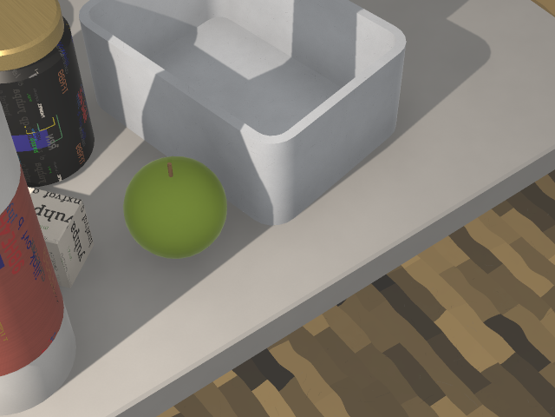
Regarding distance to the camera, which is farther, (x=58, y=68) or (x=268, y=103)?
(x=268, y=103)

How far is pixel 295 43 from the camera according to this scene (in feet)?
2.277

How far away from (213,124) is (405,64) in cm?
19.2

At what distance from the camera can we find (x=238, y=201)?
0.614 m

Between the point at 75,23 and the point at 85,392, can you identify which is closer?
the point at 85,392

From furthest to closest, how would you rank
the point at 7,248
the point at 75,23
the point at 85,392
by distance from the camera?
the point at 75,23
the point at 85,392
the point at 7,248

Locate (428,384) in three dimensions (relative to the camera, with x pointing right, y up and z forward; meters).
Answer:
(0.211, -0.244, 1.338)

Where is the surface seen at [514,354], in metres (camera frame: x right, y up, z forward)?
(0.337, -0.208, 1.368)

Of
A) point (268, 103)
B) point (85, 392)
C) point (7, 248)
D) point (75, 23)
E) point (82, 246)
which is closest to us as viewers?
point (7, 248)

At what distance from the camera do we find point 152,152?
2.138ft

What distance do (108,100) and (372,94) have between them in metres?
0.185

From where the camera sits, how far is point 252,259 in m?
0.593

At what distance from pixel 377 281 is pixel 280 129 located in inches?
32.32

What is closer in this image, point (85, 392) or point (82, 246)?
point (85, 392)

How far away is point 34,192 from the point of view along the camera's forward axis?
57.0 centimetres

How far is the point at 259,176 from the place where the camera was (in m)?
0.577

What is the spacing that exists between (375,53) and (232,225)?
14.9 centimetres

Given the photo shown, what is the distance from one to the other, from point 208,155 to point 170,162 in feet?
0.182

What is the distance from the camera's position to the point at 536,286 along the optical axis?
1443 mm

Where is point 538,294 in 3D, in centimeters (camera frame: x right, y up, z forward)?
(38.8, -12.9, 143.3)

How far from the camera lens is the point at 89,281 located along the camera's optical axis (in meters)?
0.583

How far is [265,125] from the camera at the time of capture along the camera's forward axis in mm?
663

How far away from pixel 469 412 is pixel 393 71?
2.666 feet
